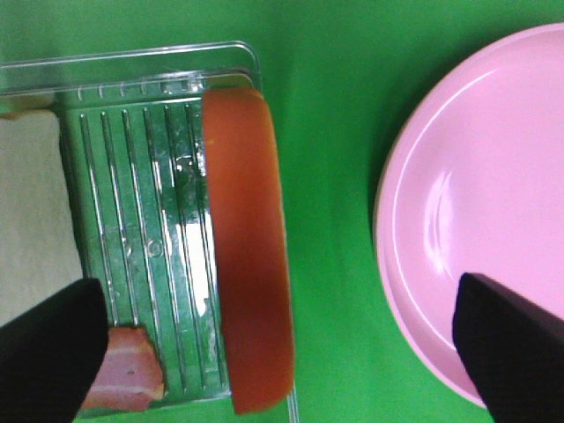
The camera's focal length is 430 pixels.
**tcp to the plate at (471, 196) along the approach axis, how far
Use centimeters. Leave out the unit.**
12.3

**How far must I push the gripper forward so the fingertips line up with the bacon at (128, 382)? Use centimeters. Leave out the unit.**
9.2

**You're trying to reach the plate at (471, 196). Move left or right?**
right

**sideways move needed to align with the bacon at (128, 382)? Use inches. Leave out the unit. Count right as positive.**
-3.3

